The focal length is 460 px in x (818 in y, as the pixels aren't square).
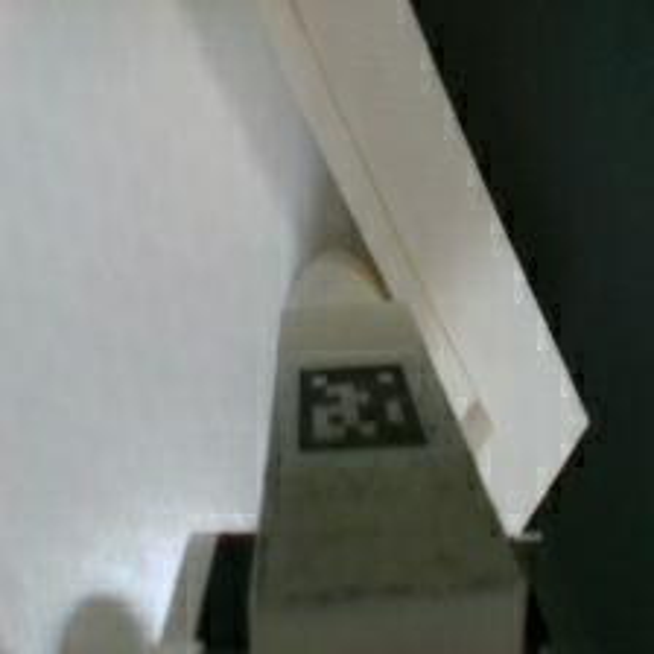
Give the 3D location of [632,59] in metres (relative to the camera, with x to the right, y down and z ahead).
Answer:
(0.092, -0.045, 0.141)

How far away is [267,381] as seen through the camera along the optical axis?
0.14 metres

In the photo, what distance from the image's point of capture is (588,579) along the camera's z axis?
0.17 metres

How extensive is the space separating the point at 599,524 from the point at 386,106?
0.12 meters

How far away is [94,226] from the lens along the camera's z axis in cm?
13.4

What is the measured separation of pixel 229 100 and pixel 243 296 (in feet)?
0.11

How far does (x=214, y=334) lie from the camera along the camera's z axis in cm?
14.2

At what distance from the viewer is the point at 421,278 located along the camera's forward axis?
0.380 ft

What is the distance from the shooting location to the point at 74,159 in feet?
0.43

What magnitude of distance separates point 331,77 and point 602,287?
103 mm

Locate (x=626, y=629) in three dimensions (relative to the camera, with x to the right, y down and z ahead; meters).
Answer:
(0.111, 0.065, 0.173)

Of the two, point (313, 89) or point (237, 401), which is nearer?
point (313, 89)

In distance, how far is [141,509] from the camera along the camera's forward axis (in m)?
0.15

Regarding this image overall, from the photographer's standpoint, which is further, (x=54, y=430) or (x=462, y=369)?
(x=54, y=430)

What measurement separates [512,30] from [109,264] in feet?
0.41

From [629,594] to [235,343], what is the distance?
15.2 cm

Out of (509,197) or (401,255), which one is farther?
(509,197)

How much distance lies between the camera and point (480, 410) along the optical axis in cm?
12.3

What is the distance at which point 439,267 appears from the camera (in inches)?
4.55

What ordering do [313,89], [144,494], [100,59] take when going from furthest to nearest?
[144,494] → [100,59] → [313,89]

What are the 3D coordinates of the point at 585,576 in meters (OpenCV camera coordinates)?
(0.092, 0.052, 0.168)

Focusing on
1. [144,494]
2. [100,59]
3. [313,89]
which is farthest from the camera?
[144,494]
